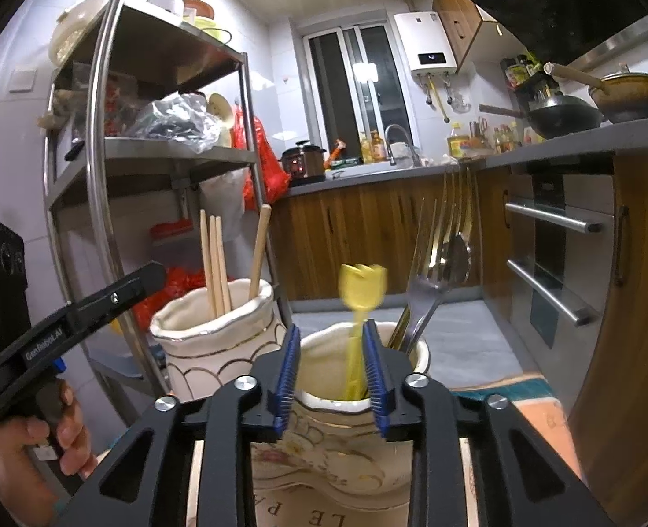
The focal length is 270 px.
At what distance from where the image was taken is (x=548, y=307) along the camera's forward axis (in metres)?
0.59

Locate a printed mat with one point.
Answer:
(306, 524)

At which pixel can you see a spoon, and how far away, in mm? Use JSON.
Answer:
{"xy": [458, 255], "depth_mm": 127}

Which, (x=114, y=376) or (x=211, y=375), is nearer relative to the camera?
(x=211, y=375)

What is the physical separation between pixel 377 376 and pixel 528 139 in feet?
5.80

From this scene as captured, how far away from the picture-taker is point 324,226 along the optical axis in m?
1.55

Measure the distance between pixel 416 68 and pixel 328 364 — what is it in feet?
6.66

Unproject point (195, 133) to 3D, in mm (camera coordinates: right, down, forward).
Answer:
(-282, -281, 493)

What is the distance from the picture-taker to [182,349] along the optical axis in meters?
0.12

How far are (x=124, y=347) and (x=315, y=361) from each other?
18.94 inches

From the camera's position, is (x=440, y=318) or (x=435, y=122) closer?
(x=440, y=318)

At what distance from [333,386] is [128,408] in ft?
2.66

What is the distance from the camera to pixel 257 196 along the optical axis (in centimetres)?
81.5

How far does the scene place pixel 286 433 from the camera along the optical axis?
0.409ft

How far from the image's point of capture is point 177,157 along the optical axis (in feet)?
1.56

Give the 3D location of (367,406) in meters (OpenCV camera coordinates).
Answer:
(0.018, 0.060, 0.102)

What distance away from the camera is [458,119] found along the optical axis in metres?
1.59

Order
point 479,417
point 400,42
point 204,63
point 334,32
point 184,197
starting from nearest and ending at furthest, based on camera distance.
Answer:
point 479,417 → point 204,63 → point 184,197 → point 400,42 → point 334,32

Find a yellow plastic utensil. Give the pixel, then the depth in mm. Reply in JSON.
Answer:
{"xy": [361, 288], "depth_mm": 158}

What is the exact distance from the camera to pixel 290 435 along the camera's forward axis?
0.404 feet
